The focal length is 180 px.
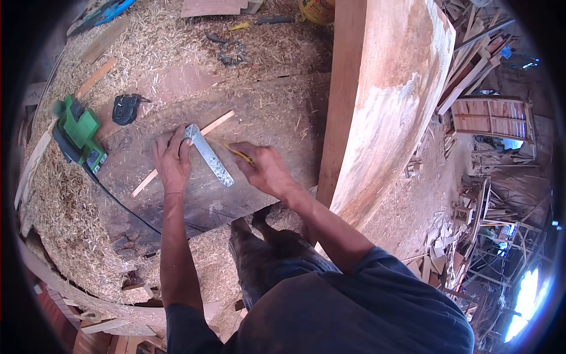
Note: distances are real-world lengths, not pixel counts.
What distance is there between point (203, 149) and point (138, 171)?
0.20 meters

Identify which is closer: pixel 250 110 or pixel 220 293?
pixel 250 110

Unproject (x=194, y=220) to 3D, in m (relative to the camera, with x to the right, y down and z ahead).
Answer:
(-0.266, 0.111, 0.458)

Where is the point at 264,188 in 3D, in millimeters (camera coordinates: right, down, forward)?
(-46, 14, 345)

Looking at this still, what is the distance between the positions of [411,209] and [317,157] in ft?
7.06

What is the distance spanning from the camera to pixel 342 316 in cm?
21.1

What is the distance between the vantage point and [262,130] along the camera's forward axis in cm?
47.9

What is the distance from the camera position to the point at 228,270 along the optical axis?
126.2 centimetres

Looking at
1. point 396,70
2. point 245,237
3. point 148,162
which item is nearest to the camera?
point 396,70

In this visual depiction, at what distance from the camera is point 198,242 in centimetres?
105.7

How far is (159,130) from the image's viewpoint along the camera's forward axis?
37.2cm

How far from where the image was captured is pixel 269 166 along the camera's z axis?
0.34 meters

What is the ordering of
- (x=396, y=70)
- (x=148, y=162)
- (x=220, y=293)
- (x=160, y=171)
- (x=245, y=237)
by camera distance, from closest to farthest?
(x=396, y=70)
(x=160, y=171)
(x=148, y=162)
(x=245, y=237)
(x=220, y=293)

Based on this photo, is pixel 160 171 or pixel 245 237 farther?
pixel 245 237

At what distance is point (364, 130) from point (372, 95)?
8.2 cm

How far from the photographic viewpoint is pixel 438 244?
239.9 centimetres

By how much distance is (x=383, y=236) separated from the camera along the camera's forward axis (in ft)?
6.18

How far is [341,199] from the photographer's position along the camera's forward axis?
1.791 feet

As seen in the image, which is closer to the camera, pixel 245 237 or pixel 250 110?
pixel 250 110

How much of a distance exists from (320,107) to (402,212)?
6.635ft

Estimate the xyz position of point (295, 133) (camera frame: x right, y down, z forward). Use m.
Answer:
(0.022, -0.140, 0.514)

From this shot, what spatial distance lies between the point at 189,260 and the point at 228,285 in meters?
1.22

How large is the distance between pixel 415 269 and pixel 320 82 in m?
3.14
